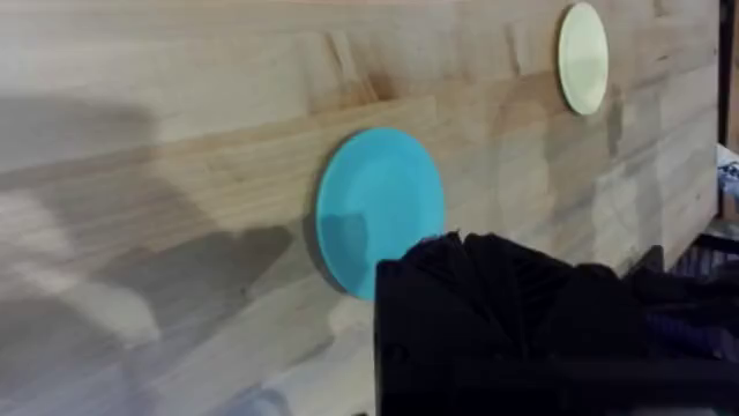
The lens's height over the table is 21.7 cm.
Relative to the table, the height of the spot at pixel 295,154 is 0.0 cm.
